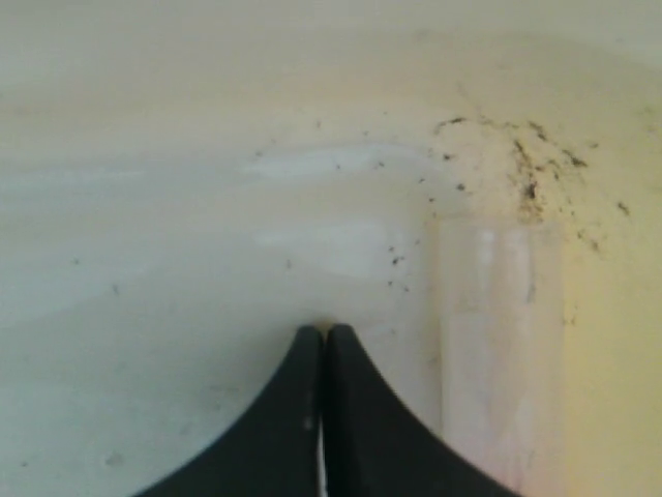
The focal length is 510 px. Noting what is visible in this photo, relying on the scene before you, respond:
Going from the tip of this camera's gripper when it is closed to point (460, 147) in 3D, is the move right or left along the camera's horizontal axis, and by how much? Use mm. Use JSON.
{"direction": "right", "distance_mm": 33}

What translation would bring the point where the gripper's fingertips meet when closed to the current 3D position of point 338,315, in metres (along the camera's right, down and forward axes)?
(0.003, -0.010, 0.000)

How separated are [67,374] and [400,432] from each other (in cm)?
7.6

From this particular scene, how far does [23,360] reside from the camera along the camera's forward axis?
0.360ft

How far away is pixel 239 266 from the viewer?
0.378 ft

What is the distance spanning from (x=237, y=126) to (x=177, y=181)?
0.018 meters

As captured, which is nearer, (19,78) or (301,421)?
(301,421)

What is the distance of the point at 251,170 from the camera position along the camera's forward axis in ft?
0.377

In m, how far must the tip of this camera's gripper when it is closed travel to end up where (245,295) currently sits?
0.025

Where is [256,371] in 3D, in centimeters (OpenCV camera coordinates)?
(-1.7, 3.4, 11.8)

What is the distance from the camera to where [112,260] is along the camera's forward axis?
11.0 centimetres

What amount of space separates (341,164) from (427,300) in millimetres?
39

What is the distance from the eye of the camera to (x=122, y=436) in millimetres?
115

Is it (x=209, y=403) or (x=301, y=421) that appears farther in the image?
(x=209, y=403)

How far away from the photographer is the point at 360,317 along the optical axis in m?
0.121

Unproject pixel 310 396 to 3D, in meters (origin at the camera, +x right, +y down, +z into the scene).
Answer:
(-0.003, 0.029, 0.086)

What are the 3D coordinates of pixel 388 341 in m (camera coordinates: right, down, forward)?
(0.014, 0.028, 0.123)

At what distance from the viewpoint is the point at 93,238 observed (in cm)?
10.9

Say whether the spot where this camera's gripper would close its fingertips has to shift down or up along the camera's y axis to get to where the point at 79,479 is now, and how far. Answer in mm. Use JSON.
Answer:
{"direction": "down", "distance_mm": 25}

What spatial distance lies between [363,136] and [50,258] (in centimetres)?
7.3

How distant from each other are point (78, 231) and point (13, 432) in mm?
46

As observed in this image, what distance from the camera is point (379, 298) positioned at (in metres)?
0.121

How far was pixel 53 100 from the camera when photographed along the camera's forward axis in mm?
107

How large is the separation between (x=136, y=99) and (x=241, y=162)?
1.01 inches
